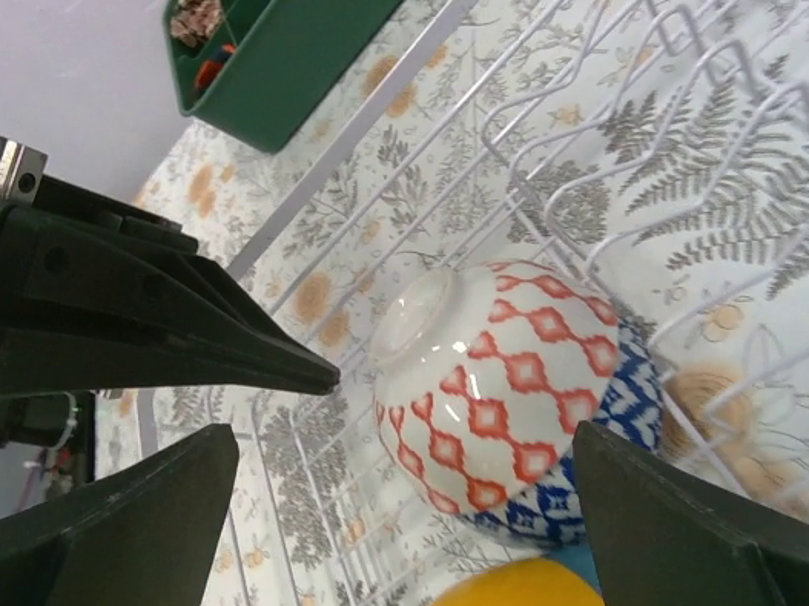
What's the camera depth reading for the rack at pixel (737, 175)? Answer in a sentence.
The rack sits 26.6 centimeters from the camera.
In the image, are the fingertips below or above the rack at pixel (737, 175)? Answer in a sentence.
In the image, the fingertips are below the rack at pixel (737, 175).
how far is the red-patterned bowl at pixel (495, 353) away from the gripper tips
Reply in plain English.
Straight-line range from the fingertips to the red-patterned bowl: 7.4 centimeters.
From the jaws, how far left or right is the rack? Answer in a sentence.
Compared with the fingertips, the rack sits off to the side by 14.7 centimeters right.
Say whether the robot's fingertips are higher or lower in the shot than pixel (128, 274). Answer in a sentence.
In the shot, the robot's fingertips appear lower than pixel (128, 274).
